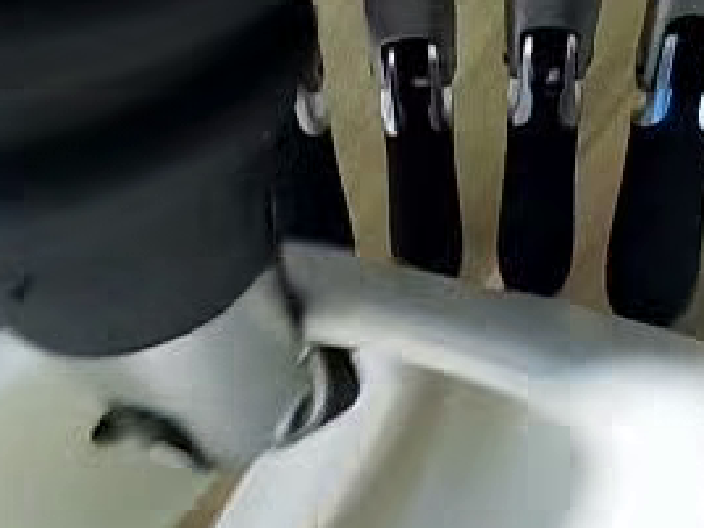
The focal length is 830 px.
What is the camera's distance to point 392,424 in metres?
0.135

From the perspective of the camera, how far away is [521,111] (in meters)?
0.140

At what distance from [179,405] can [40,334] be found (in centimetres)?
1.8

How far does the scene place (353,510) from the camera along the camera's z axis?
0.141 metres

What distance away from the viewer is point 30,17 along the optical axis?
0.056 meters

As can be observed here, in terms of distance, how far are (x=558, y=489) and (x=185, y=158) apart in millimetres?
58

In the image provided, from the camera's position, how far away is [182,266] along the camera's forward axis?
0.263 ft

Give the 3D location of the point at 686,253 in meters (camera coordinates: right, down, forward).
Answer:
(0.050, -0.002, 0.119)

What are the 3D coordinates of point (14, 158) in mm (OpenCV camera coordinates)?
(-24, -8, 65)

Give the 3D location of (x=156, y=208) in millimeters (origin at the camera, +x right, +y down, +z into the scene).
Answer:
(-16, -5, 72)

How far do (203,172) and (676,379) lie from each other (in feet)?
0.179

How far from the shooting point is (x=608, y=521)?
90 mm

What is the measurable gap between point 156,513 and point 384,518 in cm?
4.0

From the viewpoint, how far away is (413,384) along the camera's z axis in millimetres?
131

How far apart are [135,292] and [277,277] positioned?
17 mm

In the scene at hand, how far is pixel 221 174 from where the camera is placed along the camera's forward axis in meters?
0.073

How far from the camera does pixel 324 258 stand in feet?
0.339
